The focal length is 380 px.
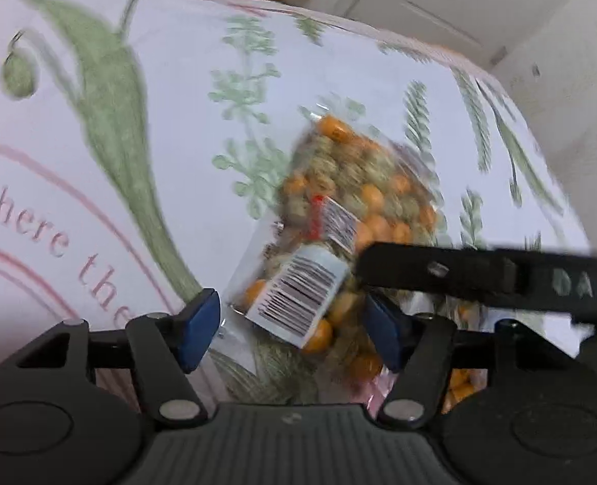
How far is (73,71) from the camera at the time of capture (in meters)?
0.175

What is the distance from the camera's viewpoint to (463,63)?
0.442 meters

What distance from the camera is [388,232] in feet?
0.604

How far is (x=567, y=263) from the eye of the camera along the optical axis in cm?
8.7

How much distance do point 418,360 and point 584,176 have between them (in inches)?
64.63

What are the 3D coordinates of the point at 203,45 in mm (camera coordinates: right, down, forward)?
(-64, -132, 230)

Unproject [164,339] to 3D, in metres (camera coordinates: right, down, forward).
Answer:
(-0.036, 0.027, 0.098)

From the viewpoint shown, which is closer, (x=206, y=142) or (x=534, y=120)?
(x=206, y=142)

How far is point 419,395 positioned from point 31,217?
6.33 inches

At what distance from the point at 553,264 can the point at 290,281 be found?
10.2cm

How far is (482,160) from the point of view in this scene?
1.066 ft

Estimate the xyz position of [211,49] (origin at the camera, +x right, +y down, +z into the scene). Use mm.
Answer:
(-59, -129, 231)

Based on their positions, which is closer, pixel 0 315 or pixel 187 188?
pixel 0 315

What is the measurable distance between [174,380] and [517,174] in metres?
0.389

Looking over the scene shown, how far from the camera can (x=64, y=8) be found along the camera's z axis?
190mm

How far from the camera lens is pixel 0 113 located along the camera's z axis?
14.4cm

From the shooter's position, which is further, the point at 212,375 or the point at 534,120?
the point at 534,120

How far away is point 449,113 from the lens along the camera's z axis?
0.339 meters

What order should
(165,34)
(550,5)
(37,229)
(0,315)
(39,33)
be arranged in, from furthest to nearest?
(550,5), (165,34), (39,33), (37,229), (0,315)

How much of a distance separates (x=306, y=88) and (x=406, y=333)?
0.204 metres

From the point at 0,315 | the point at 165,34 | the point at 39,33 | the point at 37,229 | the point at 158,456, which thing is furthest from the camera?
the point at 165,34

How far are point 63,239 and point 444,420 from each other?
0.505 feet

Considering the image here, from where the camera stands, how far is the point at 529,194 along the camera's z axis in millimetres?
345
